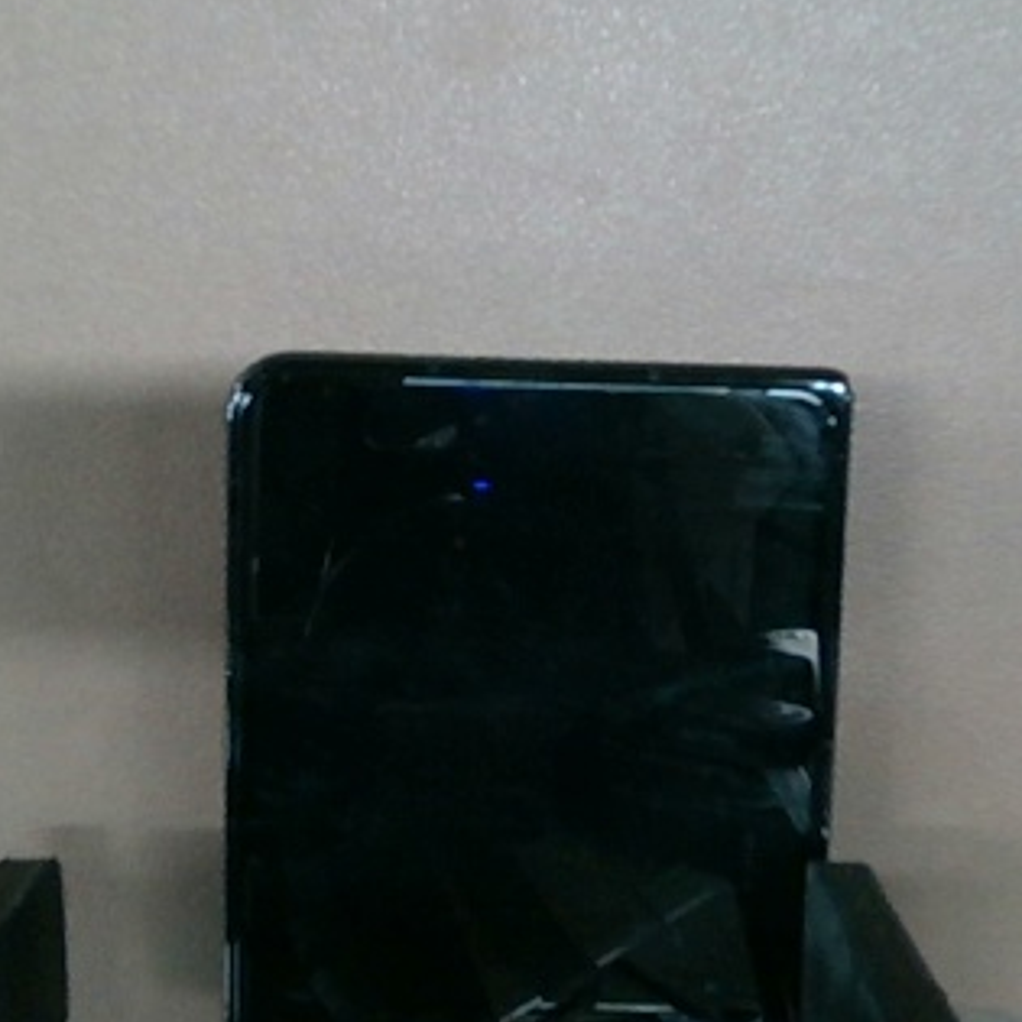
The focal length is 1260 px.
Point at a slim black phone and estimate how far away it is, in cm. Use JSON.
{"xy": [530, 702], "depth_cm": 14.4}
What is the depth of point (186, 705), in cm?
15.6
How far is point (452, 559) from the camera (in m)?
0.14
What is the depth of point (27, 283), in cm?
15.0
